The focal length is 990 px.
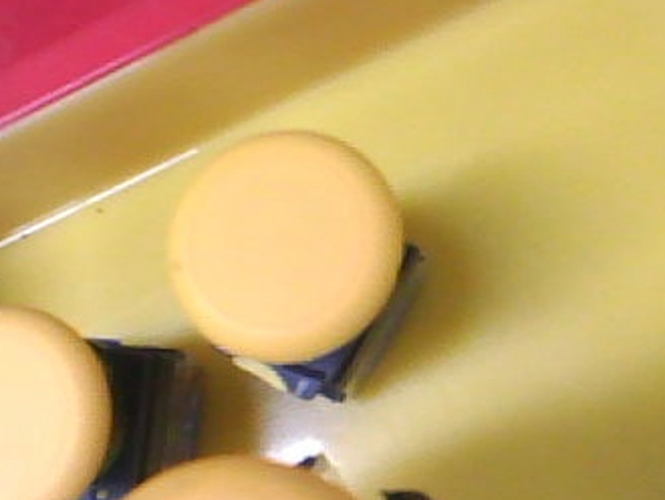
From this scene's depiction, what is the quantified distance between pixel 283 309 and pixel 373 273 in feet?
0.050

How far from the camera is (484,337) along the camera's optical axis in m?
0.226

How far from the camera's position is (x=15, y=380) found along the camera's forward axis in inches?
6.21

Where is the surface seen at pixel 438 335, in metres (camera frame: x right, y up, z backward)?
(0.024, -0.019, -0.228)

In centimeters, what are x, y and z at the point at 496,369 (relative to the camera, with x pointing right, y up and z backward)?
(3.6, -2.7, -22.4)

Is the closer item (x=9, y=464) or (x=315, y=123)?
(x=9, y=464)

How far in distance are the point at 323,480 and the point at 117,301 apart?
15.4 centimetres

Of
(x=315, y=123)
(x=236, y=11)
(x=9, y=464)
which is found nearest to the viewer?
(x=9, y=464)

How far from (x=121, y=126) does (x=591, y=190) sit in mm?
108

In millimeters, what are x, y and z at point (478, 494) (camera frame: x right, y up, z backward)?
(32, -53, -218)

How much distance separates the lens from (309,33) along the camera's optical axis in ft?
0.768

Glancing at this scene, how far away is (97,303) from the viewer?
0.241 metres

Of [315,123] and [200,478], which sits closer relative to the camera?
[200,478]

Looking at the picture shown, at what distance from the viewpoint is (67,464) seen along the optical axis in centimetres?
15.5

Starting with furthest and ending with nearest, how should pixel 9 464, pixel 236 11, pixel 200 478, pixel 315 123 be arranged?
1. pixel 315 123
2. pixel 236 11
3. pixel 9 464
4. pixel 200 478

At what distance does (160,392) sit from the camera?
0.202 m

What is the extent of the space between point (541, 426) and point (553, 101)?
0.074 m

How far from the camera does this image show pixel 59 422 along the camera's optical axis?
0.156 m

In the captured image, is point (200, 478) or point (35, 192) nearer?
point (200, 478)

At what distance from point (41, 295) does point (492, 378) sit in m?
0.111

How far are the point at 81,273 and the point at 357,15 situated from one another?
9.1cm

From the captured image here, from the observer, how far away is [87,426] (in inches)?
6.14

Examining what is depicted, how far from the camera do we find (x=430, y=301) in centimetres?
23.0
